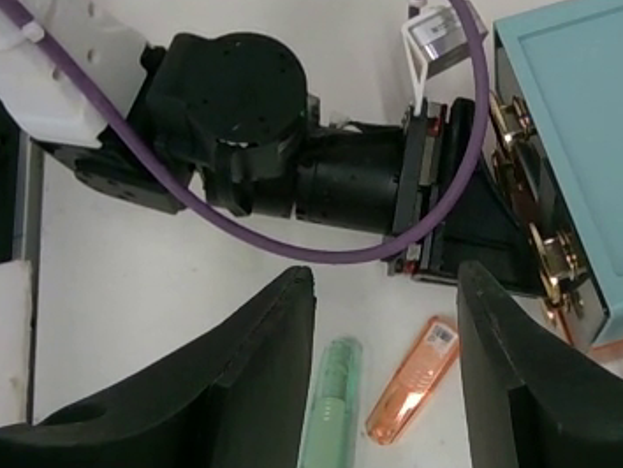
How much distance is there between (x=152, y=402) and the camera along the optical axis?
0.272ft

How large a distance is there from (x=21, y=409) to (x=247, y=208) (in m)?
0.23

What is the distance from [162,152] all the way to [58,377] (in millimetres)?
217

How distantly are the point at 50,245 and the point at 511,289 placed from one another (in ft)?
1.12

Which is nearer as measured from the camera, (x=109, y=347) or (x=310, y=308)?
(x=310, y=308)

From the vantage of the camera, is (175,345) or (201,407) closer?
(201,407)

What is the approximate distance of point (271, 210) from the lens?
1.281ft

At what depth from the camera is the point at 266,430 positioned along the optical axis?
10.3cm

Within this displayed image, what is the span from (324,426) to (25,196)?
0.955ft

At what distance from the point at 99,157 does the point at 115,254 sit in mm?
162

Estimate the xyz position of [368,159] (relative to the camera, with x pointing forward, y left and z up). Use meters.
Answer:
(0.369, -0.031, 0.040)

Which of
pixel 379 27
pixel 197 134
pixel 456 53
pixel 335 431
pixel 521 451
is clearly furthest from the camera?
pixel 379 27

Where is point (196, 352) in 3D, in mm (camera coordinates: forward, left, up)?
(101, 16, -16)

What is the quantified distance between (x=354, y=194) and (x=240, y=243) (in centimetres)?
15.2

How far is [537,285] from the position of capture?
0.37m

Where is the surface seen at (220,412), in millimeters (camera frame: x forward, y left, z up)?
(81, 10, -20)

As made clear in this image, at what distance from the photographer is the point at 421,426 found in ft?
1.39

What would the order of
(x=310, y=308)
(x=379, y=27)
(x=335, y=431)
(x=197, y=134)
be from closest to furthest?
(x=310, y=308) < (x=197, y=134) < (x=335, y=431) < (x=379, y=27)

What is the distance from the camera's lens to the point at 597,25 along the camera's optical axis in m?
0.33

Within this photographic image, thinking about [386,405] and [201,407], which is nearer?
[201,407]

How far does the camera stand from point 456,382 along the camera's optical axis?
16.86 inches

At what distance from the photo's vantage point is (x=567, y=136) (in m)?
0.31

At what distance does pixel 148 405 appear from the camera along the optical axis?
81 millimetres
